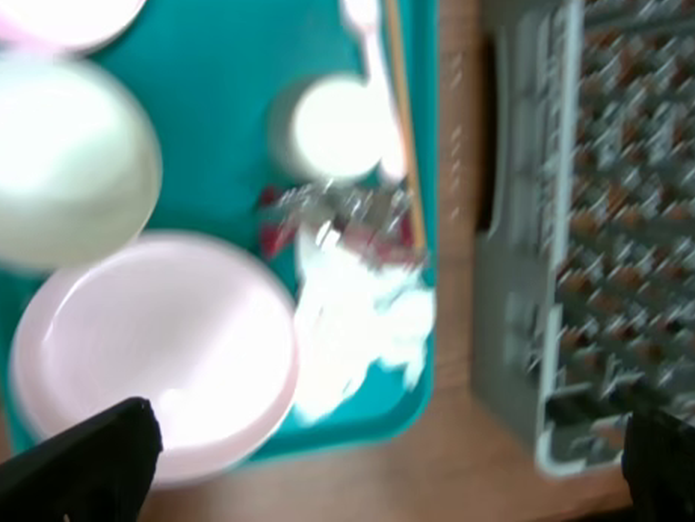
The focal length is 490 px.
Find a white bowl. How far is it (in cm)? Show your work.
Position in the image: (37, 167)
Endpoints: (36, 56), (36, 268)
Apparent span = 268 - 56 = 212 px
Actual span ≈ 11.8 cm
Depth = focal length · actual span / apparent span = 490 · 11.8 / 212 = 27.3 cm
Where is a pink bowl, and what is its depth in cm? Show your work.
Position in the image: (160, 326)
Endpoints: (32, 300), (291, 404)
Apparent span = √((291 - 32)² + (404 - 300)²) = 279 px
Actual span ≈ 18.6 cm
Depth = focal length · actual span / apparent span = 490 · 18.6 / 279 = 32.7 cm
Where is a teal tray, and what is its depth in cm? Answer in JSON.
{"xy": [228, 37], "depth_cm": 32.0}
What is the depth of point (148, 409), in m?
0.092
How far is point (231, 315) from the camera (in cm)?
36.1
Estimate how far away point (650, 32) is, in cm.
38.3
